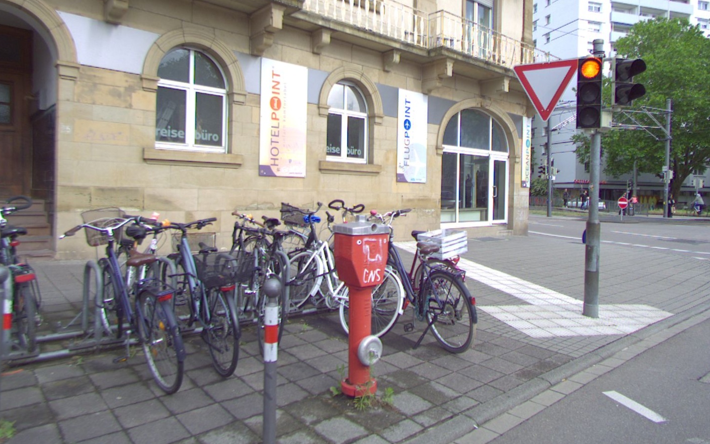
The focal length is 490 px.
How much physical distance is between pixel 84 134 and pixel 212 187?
222cm

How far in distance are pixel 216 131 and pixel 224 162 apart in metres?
1.31

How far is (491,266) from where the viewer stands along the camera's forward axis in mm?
9064

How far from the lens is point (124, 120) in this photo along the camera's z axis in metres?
7.83

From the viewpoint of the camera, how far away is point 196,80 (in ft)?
35.3

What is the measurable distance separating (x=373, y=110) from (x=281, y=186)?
121 inches

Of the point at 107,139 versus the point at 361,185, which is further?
the point at 361,185

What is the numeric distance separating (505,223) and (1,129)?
13.2 metres

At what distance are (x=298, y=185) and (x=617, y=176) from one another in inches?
2816

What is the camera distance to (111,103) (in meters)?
7.67

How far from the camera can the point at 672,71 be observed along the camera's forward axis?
47.8 meters

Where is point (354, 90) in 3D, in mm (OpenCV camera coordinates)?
(-24, -2919, 11229)

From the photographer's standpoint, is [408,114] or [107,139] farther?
[408,114]

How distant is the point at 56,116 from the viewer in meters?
7.26

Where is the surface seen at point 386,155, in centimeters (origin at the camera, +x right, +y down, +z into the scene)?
(75, -153, 1176)

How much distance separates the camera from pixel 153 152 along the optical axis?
8069 mm

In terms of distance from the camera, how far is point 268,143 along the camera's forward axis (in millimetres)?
9608

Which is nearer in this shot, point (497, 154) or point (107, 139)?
point (107, 139)

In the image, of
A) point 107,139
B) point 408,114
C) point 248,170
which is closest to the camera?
point 107,139

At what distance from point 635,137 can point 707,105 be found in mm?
6841

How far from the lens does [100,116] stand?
24.9ft

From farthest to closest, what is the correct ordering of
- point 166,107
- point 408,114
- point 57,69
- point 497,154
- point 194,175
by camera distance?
point 497,154 > point 408,114 > point 166,107 > point 194,175 > point 57,69

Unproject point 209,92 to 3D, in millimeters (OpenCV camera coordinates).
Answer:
(-2685, -2296, 8960)
